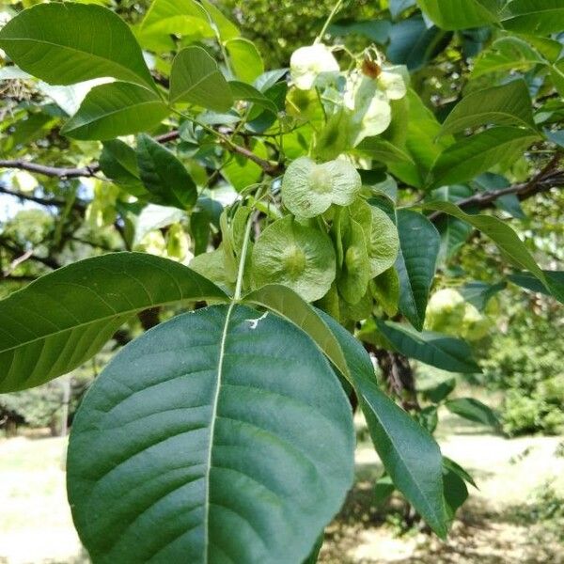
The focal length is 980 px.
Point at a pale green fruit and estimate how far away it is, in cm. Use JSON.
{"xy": [353, 263], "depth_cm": 26.5}
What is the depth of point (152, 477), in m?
0.187
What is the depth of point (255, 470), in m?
0.185
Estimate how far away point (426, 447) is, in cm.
22.1
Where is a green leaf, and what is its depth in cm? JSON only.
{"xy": [378, 408], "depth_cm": 21.5}
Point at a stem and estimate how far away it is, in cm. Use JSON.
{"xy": [243, 258], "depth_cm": 26.1}
